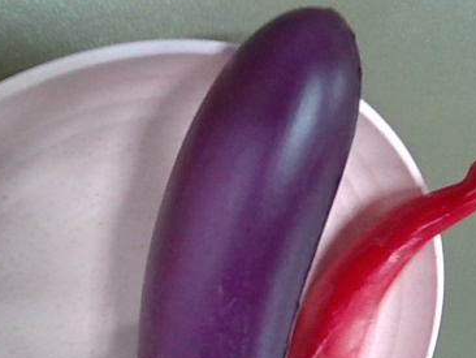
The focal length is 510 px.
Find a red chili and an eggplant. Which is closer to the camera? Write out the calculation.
Red chili: pixel (345, 294), depth ≈ 17.3 cm
Eggplant: pixel (258, 168), depth ≈ 10.0 cm
Depths: 10.0 < 17.3
Answer: eggplant
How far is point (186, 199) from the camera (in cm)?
10.7
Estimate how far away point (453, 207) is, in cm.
15.9
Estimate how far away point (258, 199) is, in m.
0.10
